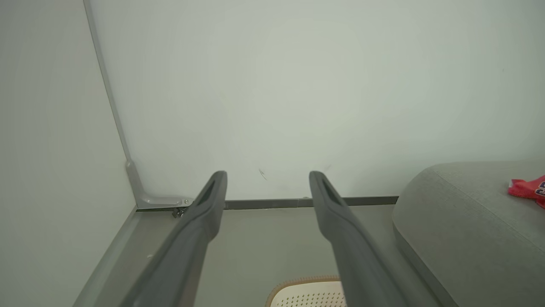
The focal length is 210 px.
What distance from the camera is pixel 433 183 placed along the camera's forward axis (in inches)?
22.68

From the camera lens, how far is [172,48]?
620 mm

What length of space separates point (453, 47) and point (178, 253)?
0.962 m

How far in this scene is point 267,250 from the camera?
721 millimetres

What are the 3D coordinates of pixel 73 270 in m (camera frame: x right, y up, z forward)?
(-0.486, -0.299, 0.479)

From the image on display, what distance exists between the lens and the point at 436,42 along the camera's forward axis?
0.667 meters

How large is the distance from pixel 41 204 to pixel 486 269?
940mm

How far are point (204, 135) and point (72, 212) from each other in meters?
0.412

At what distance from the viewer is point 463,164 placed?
598mm

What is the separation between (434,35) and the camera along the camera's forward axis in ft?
2.155

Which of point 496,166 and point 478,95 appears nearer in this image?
point 496,166

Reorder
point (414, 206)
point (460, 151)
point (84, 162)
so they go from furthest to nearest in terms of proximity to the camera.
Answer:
point (460, 151) → point (414, 206) → point (84, 162)

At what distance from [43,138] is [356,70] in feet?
2.783

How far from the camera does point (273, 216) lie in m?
0.865

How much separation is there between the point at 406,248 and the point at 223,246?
612 millimetres

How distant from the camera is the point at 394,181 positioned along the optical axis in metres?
0.919

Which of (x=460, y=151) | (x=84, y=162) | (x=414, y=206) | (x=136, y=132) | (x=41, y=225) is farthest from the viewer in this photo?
(x=460, y=151)

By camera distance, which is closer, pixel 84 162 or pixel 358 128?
pixel 84 162

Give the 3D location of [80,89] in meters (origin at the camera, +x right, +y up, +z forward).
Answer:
(-0.501, 0.154, 0.524)

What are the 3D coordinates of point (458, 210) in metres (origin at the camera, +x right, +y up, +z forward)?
(0.452, -0.151, 0.490)

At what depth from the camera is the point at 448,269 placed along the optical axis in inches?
19.35

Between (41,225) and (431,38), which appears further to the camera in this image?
(431,38)

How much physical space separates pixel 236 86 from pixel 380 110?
526 millimetres
